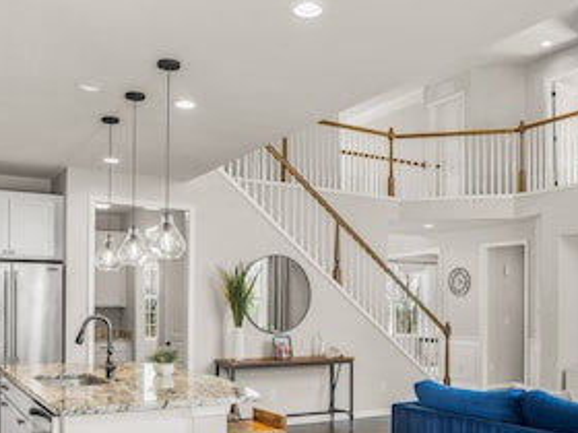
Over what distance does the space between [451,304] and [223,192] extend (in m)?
5.18

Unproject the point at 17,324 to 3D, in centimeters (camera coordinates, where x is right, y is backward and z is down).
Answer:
(-250, -626, 101)

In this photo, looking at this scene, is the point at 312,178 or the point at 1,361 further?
the point at 312,178

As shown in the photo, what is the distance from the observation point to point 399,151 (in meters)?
10.3

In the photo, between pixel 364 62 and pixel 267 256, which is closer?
pixel 364 62

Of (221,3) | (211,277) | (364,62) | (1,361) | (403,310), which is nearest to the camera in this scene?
(221,3)

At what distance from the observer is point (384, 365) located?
8027 mm

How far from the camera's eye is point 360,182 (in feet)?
30.1

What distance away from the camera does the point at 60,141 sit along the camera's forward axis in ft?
18.5

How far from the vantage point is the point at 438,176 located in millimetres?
10096

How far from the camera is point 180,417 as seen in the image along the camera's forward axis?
3285mm

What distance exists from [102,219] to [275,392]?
12.8 feet

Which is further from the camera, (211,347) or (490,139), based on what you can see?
(490,139)

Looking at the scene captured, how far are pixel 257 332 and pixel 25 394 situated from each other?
152 inches

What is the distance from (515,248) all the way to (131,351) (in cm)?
566

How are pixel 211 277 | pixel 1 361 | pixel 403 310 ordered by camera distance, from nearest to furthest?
1. pixel 1 361
2. pixel 211 277
3. pixel 403 310

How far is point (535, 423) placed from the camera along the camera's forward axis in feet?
12.8

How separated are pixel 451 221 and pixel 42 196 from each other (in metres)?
5.35

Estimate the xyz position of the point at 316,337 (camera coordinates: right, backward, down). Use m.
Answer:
(0.32, -7.70, 1.40)

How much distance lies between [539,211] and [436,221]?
1338 millimetres

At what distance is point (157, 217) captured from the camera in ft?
28.0

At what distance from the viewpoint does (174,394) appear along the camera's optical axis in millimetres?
3357

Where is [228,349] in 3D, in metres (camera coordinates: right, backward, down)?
(-0.65, -7.16, 1.43)
